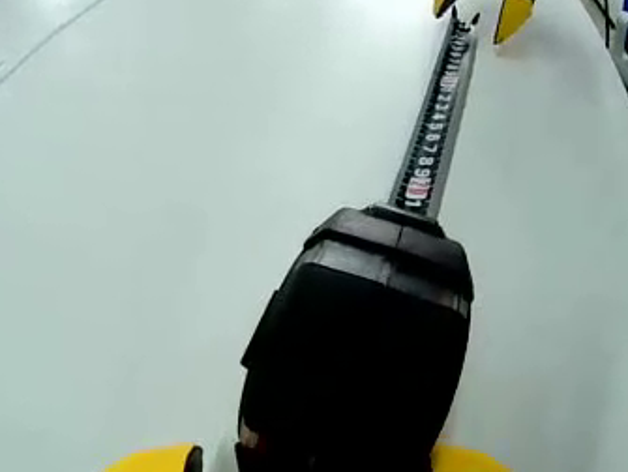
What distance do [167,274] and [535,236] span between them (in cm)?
18.6

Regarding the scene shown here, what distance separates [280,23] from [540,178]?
0.780ft

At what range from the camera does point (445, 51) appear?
26.1cm

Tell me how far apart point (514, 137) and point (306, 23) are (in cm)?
19.2

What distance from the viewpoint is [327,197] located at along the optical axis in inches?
7.81

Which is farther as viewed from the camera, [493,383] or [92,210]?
[92,210]

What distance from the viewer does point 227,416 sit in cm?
14.1

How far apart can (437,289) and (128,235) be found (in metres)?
0.16

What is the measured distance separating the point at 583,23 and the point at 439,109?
1.178ft

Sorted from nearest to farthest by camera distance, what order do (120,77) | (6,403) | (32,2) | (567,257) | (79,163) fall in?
(6,403) → (567,257) → (79,163) → (120,77) → (32,2)

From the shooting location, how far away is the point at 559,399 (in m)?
0.14

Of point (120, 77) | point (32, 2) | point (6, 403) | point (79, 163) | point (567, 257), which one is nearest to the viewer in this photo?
point (6, 403)

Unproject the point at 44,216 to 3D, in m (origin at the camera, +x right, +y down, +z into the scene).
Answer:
(-0.157, -0.014, 0.192)

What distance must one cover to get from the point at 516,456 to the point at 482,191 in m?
0.14

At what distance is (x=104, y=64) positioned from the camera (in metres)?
0.28

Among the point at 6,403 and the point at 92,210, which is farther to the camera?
the point at 92,210

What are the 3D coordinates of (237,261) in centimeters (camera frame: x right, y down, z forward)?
(-3.5, 1.1, 17.9)

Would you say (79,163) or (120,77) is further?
(120,77)

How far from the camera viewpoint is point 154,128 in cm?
22.8

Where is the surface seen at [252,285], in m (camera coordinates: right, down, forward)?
(-0.028, 0.022, 0.173)

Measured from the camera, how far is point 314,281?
69 millimetres

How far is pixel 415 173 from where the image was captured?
19.5 cm

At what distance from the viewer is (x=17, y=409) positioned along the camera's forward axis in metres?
0.13
